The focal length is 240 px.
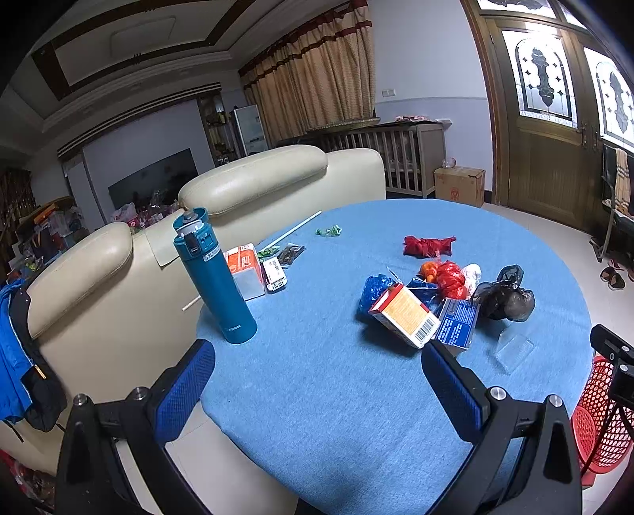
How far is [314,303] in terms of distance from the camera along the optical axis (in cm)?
45.0

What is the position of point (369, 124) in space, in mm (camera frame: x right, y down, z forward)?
(537, -1470, 2062)

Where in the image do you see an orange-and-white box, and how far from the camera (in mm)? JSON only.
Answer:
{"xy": [245, 269], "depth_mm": 469}

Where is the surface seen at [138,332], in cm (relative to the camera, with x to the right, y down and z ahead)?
(-53.0, 18.0, 56.7)

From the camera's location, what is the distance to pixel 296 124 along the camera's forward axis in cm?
341.9

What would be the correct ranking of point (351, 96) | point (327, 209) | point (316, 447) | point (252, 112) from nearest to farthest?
point (316, 447)
point (327, 209)
point (351, 96)
point (252, 112)

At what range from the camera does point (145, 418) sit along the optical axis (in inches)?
1.99

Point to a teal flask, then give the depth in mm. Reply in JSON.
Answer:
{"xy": [216, 277], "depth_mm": 337}

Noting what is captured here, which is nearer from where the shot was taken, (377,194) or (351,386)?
(351,386)

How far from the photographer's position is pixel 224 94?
3452 millimetres

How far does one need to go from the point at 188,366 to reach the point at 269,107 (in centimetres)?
463.8

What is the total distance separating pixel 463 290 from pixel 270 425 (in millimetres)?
340

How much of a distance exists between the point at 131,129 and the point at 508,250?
478.8cm

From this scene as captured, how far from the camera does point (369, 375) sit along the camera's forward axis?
0.983 ft

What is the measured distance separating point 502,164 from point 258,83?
4.078 metres

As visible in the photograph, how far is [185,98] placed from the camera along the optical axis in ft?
9.984

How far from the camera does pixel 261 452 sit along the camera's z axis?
0.231 meters

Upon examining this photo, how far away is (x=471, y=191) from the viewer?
1818 millimetres

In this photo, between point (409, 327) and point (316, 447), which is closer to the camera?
point (316, 447)
